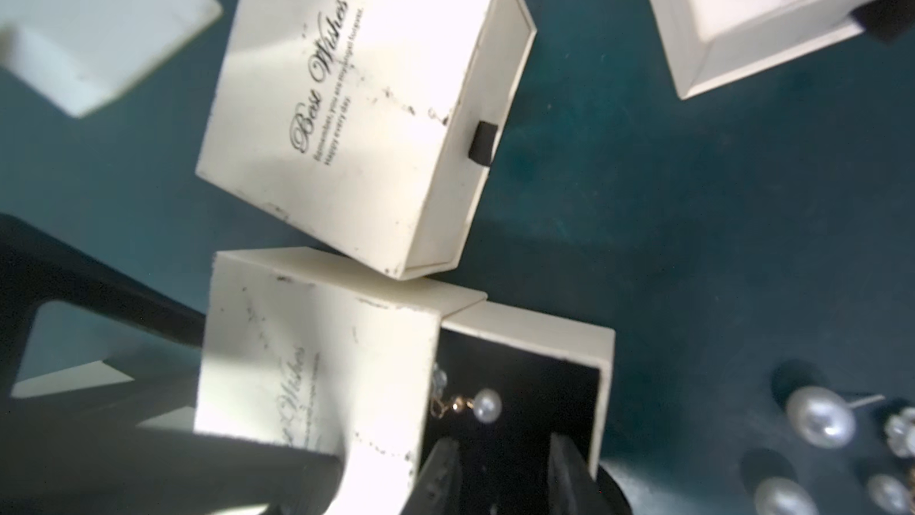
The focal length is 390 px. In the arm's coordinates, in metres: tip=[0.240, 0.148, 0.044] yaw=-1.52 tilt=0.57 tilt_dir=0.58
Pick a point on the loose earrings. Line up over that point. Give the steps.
Loose earrings: pixel (819, 418)
Spot straight below the gripper: (492, 463)
Gap right in the image ≈ 0.078 m
Gap up in the image ≈ 0.011 m
Image right, in the arm's axes = (cos(yaw), sin(yaw)) = (cos(-1.52), sin(-1.52)) = (0.051, -0.999)
Image up, in the arm's axes = (-sin(yaw), cos(yaw)) = (0.999, 0.051)
Move = gap right × image right + gap up × image up = 0.078 × (0.051, -0.999) + 0.011 × (0.999, 0.051) = (0.015, -0.077) m
Goal = tip + move = (0.240, 0.148) + (0.015, -0.077) = (0.255, 0.071) m
Distance to move = √(0.015² + (-0.077)²) = 0.078 m
Lined up already (within 0.02 m)? 0.078 ≥ 0.02, so no
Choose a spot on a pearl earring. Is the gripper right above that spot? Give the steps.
Pearl earring: pixel (486, 404)
Spot straight below the gripper: (492, 463)
Gap right in the image ≈ -0.001 m
Gap up in the image ≈ 0.014 m
Image right, in the arm's axes = (cos(yaw), sin(yaw)) = (cos(-1.52), sin(-1.52)) = (0.051, -0.999)
Image up, in the arm's axes = (-sin(yaw), cos(yaw)) = (0.999, 0.051)
Move = gap right × image right + gap up × image up = -0.001 × (0.051, -0.999) + 0.014 × (0.999, 0.051) = (0.014, 0.002) m
Goal = tip + move = (0.240, 0.148) + (0.014, 0.002) = (0.254, 0.150) m
Distance to move = √(0.014² + 0.002²) = 0.014 m
Lined up (within 0.02 m)? 0.014 < 0.02, so yes
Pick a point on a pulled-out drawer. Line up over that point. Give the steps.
Pulled-out drawer: pixel (604, 371)
Spot straight below the gripper: (492, 463)
Gap right in the image ≈ 0.027 m
Gap up in the image ≈ 0.024 m
Image right, in the arm's axes = (cos(yaw), sin(yaw)) = (cos(-1.52), sin(-1.52)) = (0.051, -0.999)
Image up, in the arm's axes = (-sin(yaw), cos(yaw)) = (0.999, 0.051)
Move = gap right × image right + gap up × image up = 0.027 × (0.051, -0.999) + 0.024 × (0.999, 0.051) = (0.025, -0.026) m
Goal = tip + move = (0.240, 0.148) + (0.025, -0.026) = (0.265, 0.122) m
Distance to move = √(0.025² + (-0.026)²) = 0.036 m
Lined up already (within 0.02 m)? 0.036 ≥ 0.02, so no
